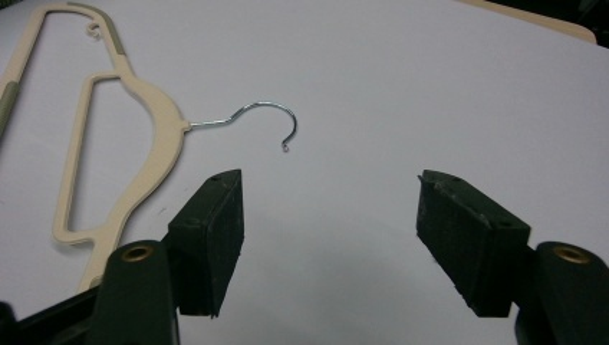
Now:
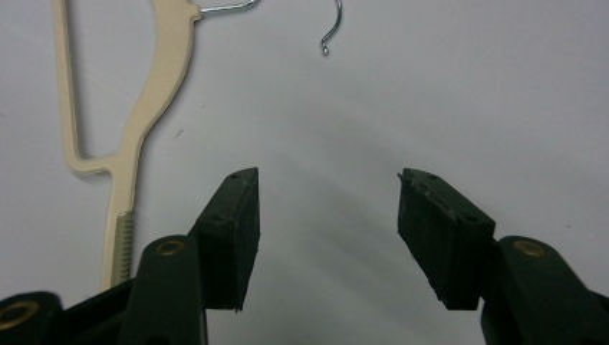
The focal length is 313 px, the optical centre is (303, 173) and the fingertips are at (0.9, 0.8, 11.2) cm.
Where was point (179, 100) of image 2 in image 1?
[166, 185]
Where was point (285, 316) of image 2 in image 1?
out of view
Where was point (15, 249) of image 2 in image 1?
out of view
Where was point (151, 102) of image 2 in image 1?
[142, 185]
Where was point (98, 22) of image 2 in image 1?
[108, 134]
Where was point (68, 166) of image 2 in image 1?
[54, 238]
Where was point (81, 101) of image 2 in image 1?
[80, 187]
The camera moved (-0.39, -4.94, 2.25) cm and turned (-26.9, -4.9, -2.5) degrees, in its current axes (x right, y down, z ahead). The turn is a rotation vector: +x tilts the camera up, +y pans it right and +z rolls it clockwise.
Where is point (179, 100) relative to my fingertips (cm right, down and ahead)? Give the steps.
In image 1: (166, 185)
Lens distortion: small
Without the rotation = (166, 185) rotated by (26.9, 4.9, 2.5) degrees = (188, 25)
Shift in y = 25 - 100 = -75 px
Pixels from centre = 25 - 173 = -148 px
Depth = (focal length * move down - pixels from centre * move ahead) / shift = (313 * (-4.94) - (-148) * 2.25) / (-75) = (-1546.22 - (-333)) / (-75) = -1213.22 / (-75) = 16.2 cm
Right of the camera = (x - centre x) * depth / focal length = (179 - 303) * 16.2 / 313 = -6.4 cm
Down from the camera = (y - centre y) * depth / focal length = (100 - 173) * 16.2 / 313 = -3.8 cm
Offset = (right, down, depth) - fingertips = (-6.4, -3.8, 16.2) - (0.9, 0.8, 11.2) = (-7.3, -4.6, 5.0) cm
Between the fingers? no
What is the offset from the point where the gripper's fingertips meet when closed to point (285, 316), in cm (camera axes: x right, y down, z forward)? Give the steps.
In image 1: out of view, so can't triangulate
Depth by eye: about 14.6 cm
Right of the camera = (x - centre x) * depth / focal length = (285 - 303) * 14.6 / 313 = -0.8 cm
Down from the camera = (y - centre y) * depth / focal length = (316 - 173) * 14.6 / 313 = 6.7 cm
Offset = (right, down, depth) - fingertips = (-0.8, 6.7, 14.6) - (0.9, 0.8, 11.2) = (-1.7, 5.9, 3.4) cm
Between the fingers? no
